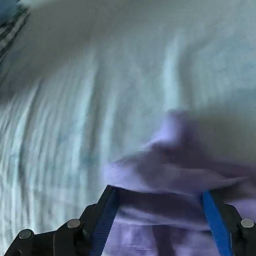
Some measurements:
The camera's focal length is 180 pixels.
**Hey, which is nearer the camera, pixel (x=127, y=238) or the pale-sheeted bed near (x=99, y=69)?**
pixel (x=127, y=238)

**For this image, is pixel (x=220, y=5) less than 5 in away from the camera? Yes or no?**
no

**Tell me how far into the scene pixel (x=7, y=128) sits, measured from the camera.**
6.6 in

**Could you estimate how far pixel (x=227, y=243) is from the camera?**
2.2 in

**Range to pixel (x=66, y=161)?**
5.7 in

**depth from camera for pixel (x=64, y=193)**
5.3 in

**How far apart, point to point, are pixel (x=227, y=243) and the pale-sheeted bed near (x=99, y=69)?**
6.9 in

**How much is the distance from pixel (x=220, y=5) to pixel (x=66, y=161)?**
11.7 in

